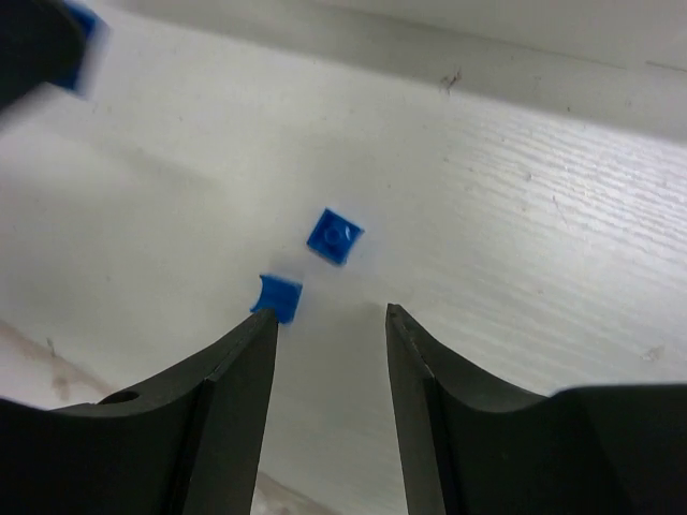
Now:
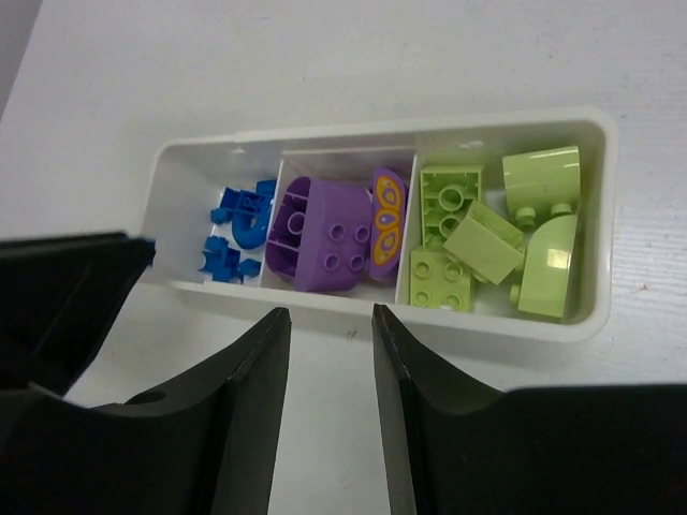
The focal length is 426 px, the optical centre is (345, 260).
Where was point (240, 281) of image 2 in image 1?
out of view
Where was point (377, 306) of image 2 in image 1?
on the gripper
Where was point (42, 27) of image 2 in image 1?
out of view
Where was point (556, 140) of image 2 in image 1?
out of view
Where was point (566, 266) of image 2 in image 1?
out of view
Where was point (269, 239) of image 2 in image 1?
out of view
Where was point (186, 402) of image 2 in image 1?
on the gripper
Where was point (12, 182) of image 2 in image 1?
out of view
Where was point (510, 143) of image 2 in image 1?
out of view
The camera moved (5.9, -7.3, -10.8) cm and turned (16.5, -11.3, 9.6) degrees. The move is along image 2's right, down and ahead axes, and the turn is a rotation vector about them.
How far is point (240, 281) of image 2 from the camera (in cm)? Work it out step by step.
Same point in image 1: out of view, so can't triangulate
Estimated depth ≈ 30.7 cm
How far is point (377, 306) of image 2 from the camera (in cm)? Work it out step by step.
Same point in image 1: it moves with the camera, so can't triangulate
Estimated depth ≈ 14.4 cm
